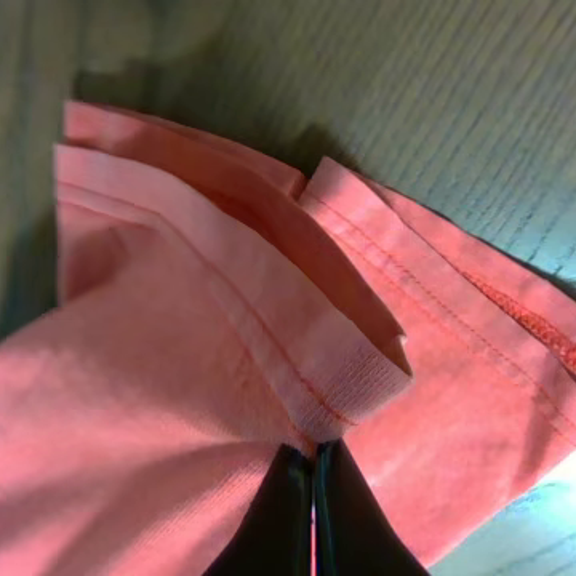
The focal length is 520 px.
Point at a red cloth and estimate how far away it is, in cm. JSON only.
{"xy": [191, 375], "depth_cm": 17.7}
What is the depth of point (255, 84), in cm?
16.8
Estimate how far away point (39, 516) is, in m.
0.224
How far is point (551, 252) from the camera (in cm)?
17.8
